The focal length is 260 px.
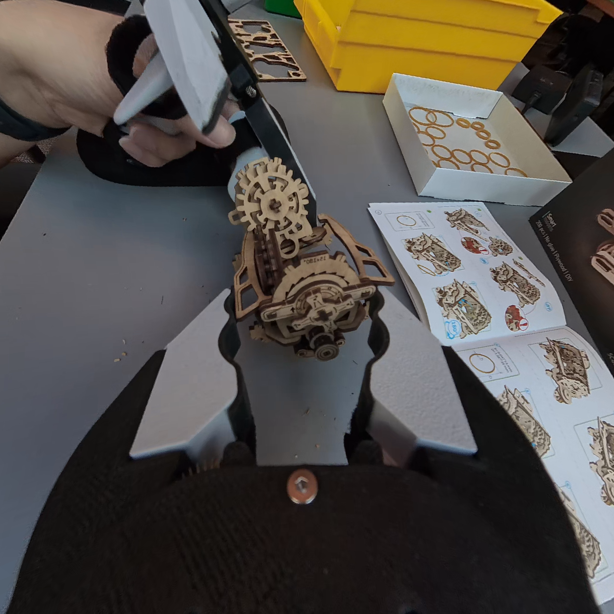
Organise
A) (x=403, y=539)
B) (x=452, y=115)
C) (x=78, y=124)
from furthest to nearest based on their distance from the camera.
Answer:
(x=452, y=115) > (x=78, y=124) > (x=403, y=539)

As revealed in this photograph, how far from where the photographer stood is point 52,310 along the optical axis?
164 millimetres

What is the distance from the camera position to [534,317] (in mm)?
219

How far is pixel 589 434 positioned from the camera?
182 millimetres

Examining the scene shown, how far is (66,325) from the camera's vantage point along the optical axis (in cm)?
16.2

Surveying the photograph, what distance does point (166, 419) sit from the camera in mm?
67

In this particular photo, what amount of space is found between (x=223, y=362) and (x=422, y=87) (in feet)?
1.460

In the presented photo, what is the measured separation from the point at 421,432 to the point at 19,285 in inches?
9.58

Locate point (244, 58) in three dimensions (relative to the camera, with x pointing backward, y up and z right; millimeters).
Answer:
(-164, 159, -40)

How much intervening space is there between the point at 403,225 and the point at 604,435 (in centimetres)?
21.7

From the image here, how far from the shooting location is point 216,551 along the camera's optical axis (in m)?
0.042

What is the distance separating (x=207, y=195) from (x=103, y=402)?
0.578 feet

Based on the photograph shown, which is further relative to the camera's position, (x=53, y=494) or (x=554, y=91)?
(x=554, y=91)

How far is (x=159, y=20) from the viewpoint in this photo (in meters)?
0.095

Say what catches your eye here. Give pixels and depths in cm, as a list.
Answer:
- yellow bin [415,43]: 31.9 cm
- open instruction booklet [482,282]: 22.0 cm
- grey table [99,249]: 18.9 cm
- top gear [272,199]: 13.4 cm
- cut-out wooden sheet [265,50]: 36.9 cm
- wooden gear model [299,282]: 11.0 cm

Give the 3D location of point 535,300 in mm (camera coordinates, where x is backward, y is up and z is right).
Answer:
(-223, 6, 198)

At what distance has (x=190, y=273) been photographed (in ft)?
0.631

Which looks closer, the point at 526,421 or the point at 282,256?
the point at 282,256
